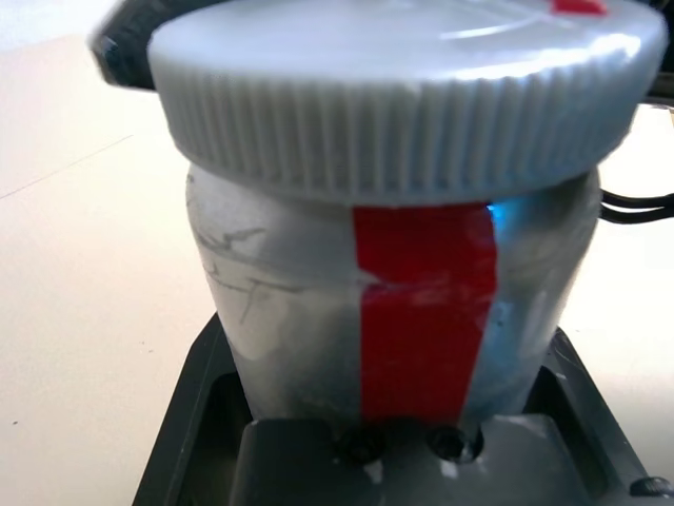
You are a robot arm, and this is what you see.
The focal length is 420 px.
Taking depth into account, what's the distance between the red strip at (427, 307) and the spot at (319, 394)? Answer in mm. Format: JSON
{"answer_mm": 23}
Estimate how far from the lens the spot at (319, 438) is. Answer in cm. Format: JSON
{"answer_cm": 6.2}
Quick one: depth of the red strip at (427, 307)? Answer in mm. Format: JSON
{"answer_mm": 56}
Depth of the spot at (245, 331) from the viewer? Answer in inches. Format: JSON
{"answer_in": 2.6}
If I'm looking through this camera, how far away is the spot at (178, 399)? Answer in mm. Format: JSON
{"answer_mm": 78}
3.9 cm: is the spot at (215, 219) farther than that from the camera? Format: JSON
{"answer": true}
